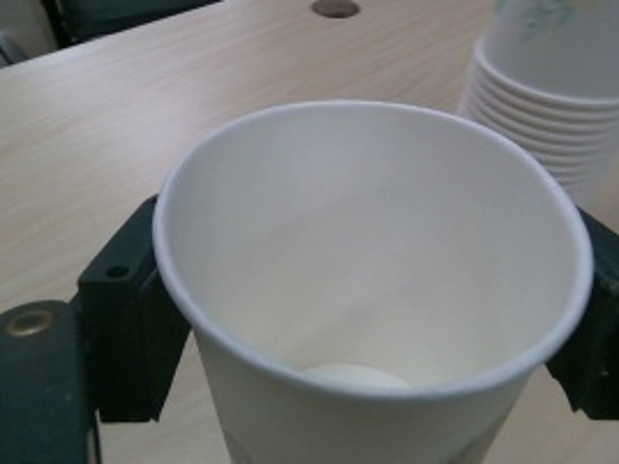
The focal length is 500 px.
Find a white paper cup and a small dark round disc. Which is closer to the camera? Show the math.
White paper cup: pixel (368, 245), depth ≈ 11.2 cm
Small dark round disc: pixel (338, 8), depth ≈ 50.1 cm
Comparison: 11.2 < 50.1
Closer: white paper cup
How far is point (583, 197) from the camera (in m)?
0.231
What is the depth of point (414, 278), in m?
0.110
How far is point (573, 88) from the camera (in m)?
0.191
